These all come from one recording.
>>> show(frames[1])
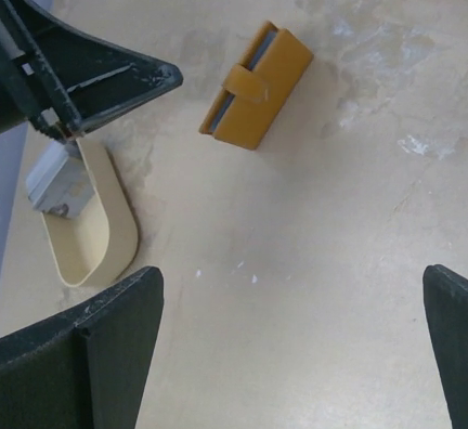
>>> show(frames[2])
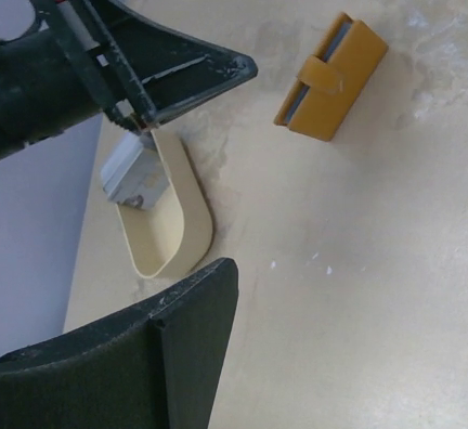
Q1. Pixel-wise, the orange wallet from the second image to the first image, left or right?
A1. left

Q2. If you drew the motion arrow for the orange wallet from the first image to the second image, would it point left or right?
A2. right

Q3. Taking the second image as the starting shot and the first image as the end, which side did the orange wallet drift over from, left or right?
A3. right

